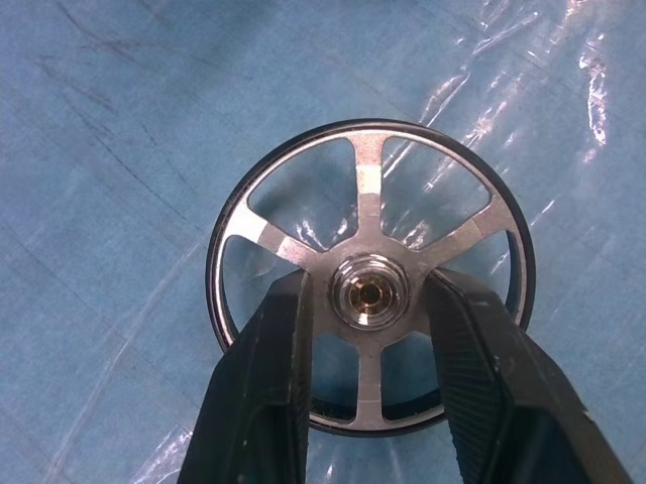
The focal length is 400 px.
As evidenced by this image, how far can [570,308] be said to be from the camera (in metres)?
0.121

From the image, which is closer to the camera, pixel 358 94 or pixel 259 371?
pixel 259 371

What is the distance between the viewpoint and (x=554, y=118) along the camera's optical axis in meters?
0.128

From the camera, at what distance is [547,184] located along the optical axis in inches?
4.94

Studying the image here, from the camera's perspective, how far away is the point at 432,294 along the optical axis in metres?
0.088

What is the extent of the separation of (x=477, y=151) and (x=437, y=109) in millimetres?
19

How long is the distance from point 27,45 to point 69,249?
0.077 metres

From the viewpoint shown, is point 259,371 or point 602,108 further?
point 602,108

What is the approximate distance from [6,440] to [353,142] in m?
0.140

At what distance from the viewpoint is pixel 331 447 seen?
4.66 inches

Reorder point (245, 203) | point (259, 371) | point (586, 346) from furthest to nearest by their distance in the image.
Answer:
point (586, 346) > point (245, 203) > point (259, 371)

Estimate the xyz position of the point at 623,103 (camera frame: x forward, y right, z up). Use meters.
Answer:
(0.128, 0.097, 0.047)

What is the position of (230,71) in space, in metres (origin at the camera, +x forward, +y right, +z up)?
(0.135, -0.032, 0.061)

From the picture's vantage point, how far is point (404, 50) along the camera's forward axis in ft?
0.436

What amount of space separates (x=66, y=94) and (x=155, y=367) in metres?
0.100

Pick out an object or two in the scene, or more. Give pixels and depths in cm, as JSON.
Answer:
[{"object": "spoked rotor", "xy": [367, 277], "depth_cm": 9.3}]

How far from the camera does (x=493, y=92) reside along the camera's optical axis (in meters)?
0.130

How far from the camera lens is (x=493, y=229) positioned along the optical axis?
0.304 feet
